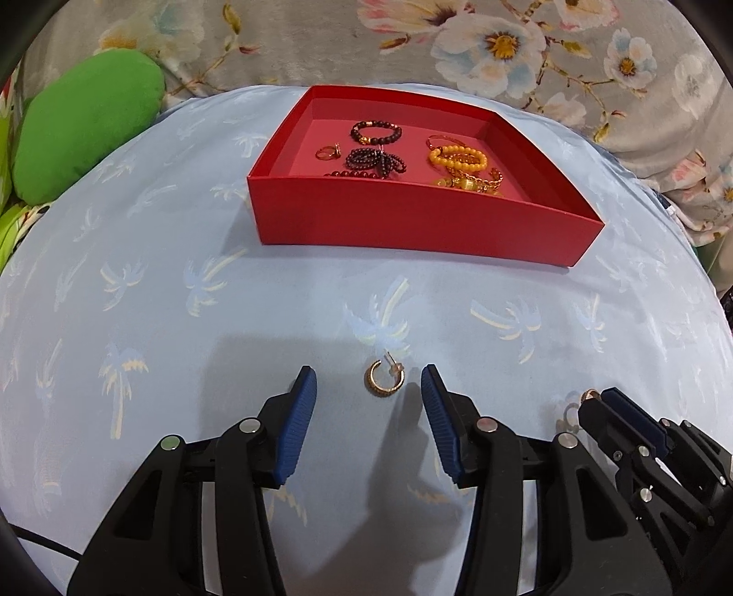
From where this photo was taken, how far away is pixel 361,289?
15.6 cm
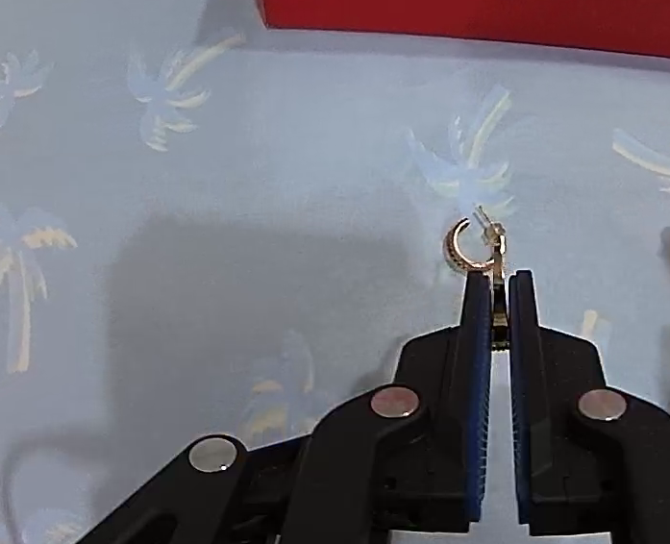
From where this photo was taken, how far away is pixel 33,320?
17.1 cm
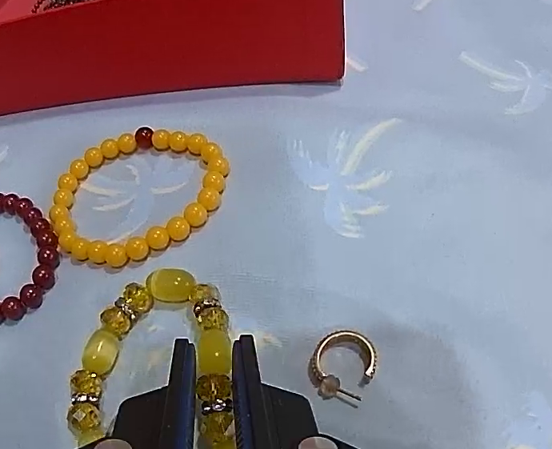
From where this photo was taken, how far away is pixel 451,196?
15.9 cm
